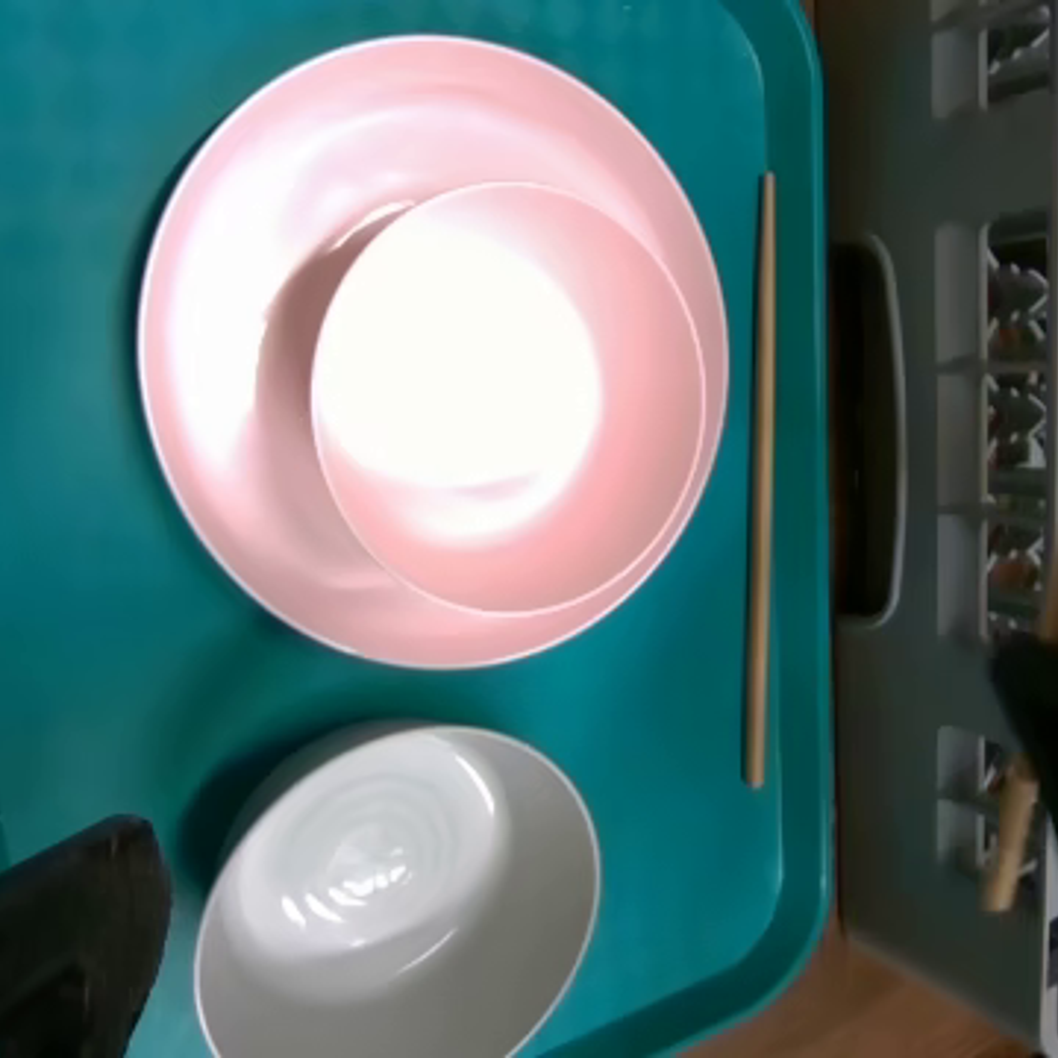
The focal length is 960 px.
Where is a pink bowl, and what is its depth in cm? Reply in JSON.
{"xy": [509, 401], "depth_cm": 31.1}
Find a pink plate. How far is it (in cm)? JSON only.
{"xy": [404, 119], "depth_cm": 28.0}
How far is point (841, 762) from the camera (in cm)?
41.8
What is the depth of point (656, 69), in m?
0.33
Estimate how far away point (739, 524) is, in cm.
37.3
